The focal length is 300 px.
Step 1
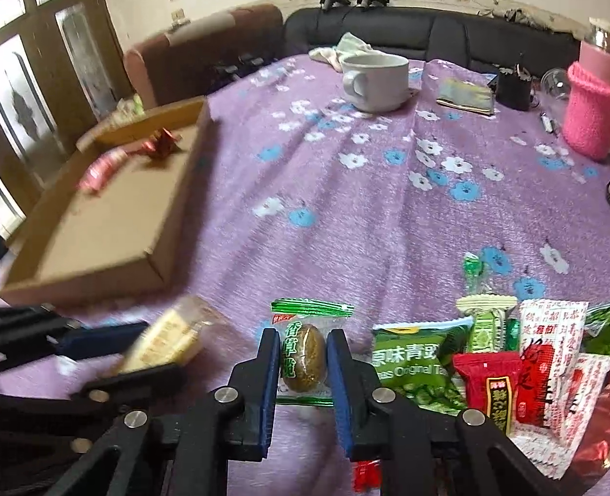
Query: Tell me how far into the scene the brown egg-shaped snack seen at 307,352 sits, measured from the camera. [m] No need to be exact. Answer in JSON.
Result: {"answer_m": 0.11}
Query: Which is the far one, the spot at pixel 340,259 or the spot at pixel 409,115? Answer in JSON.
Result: {"answer": "spot at pixel 409,115"}
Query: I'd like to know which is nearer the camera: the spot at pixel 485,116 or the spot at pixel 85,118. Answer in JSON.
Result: {"answer": "spot at pixel 485,116"}
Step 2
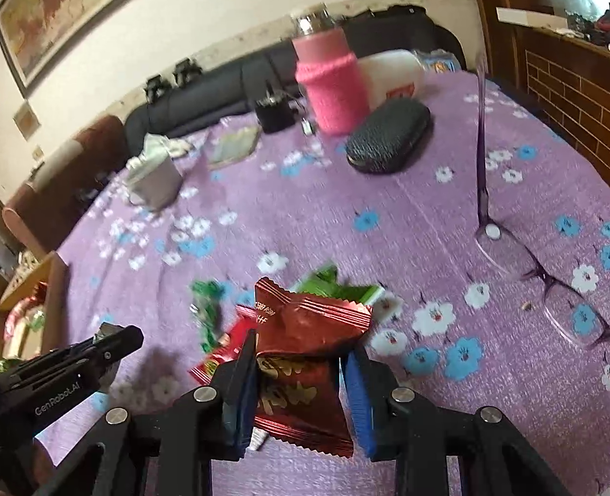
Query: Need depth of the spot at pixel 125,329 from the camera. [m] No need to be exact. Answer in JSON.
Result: {"answer_m": 0.19}
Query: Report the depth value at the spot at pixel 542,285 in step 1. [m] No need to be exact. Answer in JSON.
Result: {"answer_m": 0.15}
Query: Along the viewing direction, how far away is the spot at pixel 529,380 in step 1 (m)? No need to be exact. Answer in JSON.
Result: {"answer_m": 0.09}
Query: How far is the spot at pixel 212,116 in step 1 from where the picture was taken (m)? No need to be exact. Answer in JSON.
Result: {"answer_m": 0.40}
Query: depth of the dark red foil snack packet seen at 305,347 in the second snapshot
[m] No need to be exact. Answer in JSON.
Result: {"answer_m": 0.10}
